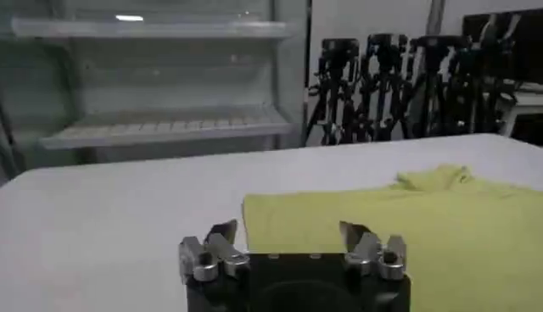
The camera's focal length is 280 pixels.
Question: Pixel (59, 236) and pixel (513, 247): distance in feet? Answer in JSON.
Answer: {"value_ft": 2.0}

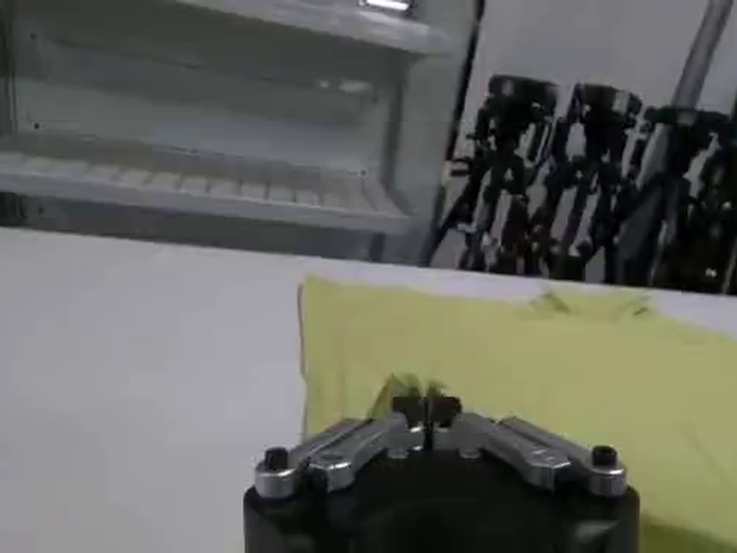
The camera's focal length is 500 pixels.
Question: Pixel (210, 218) and pixel (59, 151): distance in feet? Answer in JSON.
Answer: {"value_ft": 1.2}

